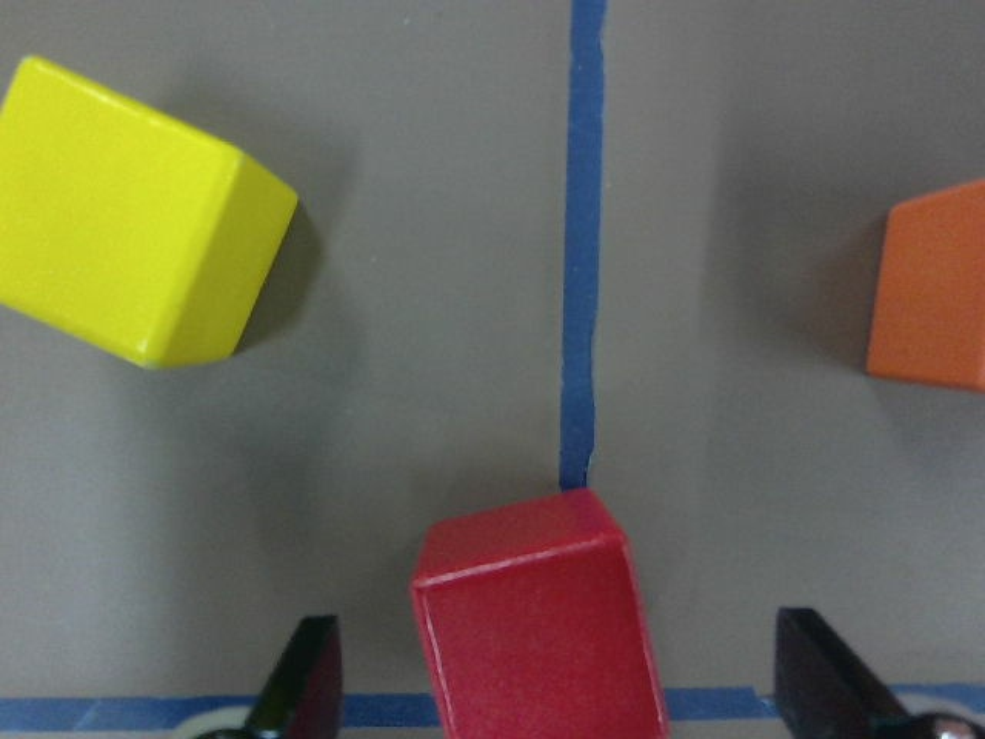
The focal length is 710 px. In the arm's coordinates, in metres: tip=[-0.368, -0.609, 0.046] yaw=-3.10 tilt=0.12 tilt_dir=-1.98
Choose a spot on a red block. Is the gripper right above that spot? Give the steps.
Red block: pixel (528, 608)
Spot straight below the gripper: (552, 628)
Offset right in the picture ≈ -0.006 m
Offset up in the picture ≈ 0.006 m
Picture right, in the arm's axes = (cos(yaw), sin(yaw)) = (cos(-3.10), sin(-3.10)) = (-0.999, -0.042)
Picture up, in the arm's axes = (-sin(yaw), cos(yaw)) = (0.042, -0.999)
Move = offset right × picture right + offset up × picture up = -0.006 × (-0.999, -0.042) + 0.006 × (0.042, -0.999) = (0.006, -0.006) m
New position = tip + move = (-0.368, -0.609) + (0.006, -0.006) = (-0.362, -0.615) m
Distance to move = √(0.006² + (-0.006)²) = 0.008 m
Lined up (within 0.02 m)? 0.008 < 0.02, so yes
